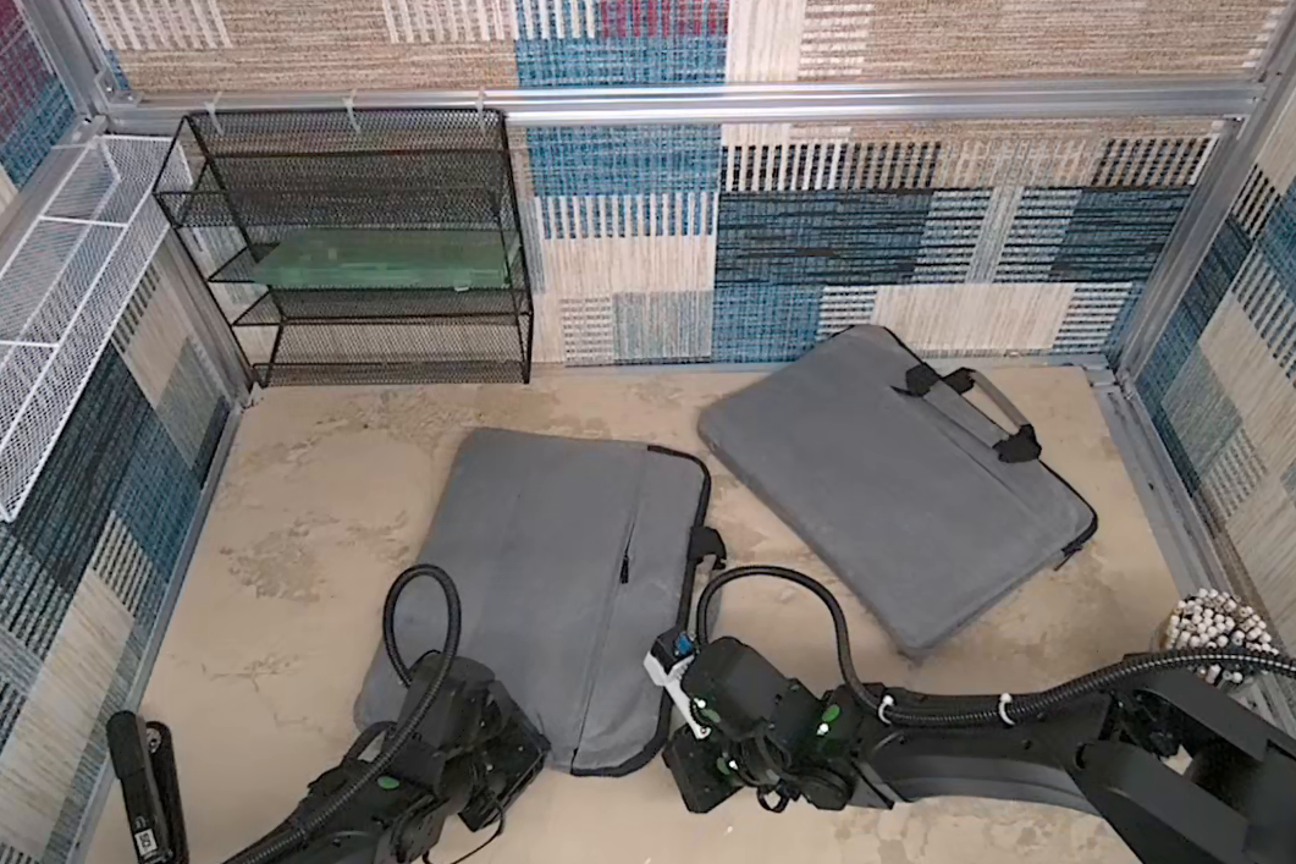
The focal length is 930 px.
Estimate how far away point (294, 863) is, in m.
0.545
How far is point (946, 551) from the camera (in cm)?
102.3
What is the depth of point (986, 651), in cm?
97.8
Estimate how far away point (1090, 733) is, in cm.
50.0
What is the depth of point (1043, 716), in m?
0.533
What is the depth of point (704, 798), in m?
0.782
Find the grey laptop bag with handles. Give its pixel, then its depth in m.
(930, 513), 1.036 m
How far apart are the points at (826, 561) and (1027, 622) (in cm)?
22.3
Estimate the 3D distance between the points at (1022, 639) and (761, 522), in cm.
30.6
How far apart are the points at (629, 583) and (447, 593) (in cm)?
29.5
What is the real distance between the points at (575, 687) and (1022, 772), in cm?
48.2
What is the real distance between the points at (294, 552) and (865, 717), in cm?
69.9
